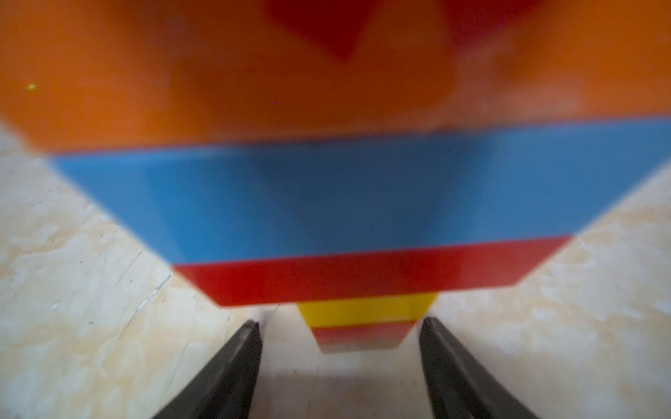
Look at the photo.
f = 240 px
1. what depth is the surface at x=506, y=356 at
Use centimeters. A rough figure will do. Return JSON.
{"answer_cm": 10}
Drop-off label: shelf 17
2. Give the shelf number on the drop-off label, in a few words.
Shelf 17
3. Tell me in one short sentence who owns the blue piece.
The photo doesn't show who owns the blue piece.
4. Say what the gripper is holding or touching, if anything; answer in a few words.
Unclear; its fingers flank colored blocks
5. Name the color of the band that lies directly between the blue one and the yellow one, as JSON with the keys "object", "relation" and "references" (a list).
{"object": "red band", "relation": "between", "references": ["blue band", "yellow band"]}
